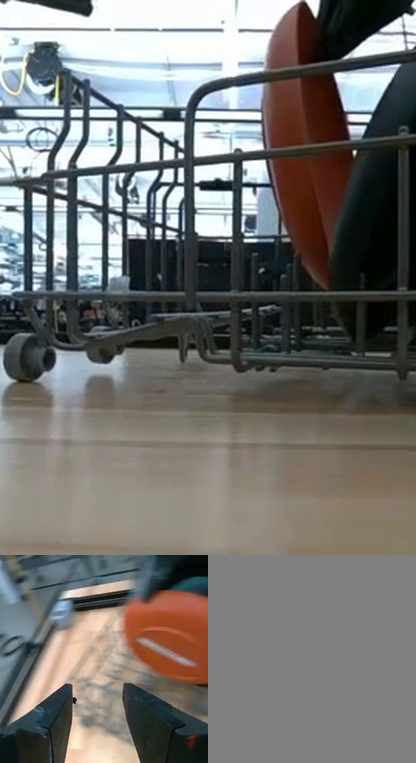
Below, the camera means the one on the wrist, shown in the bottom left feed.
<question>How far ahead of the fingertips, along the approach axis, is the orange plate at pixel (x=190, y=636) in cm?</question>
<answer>13.7</answer>
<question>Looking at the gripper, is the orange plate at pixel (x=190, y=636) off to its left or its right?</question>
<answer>right</answer>
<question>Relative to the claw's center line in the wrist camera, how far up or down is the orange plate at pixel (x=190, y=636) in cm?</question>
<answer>up 0.3</answer>
